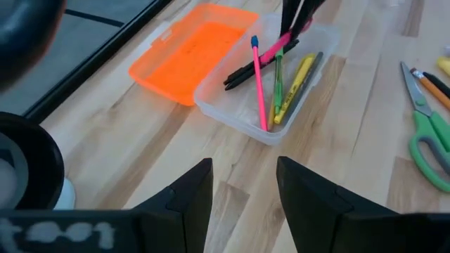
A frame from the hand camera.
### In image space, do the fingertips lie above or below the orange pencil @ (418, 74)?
below

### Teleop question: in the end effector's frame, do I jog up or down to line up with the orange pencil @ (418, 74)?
up

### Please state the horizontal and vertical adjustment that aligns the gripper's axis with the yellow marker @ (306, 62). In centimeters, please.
11.0 to the right / 3.3 up

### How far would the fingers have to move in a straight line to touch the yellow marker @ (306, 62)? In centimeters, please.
28.4

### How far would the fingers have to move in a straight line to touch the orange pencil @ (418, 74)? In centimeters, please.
34.1

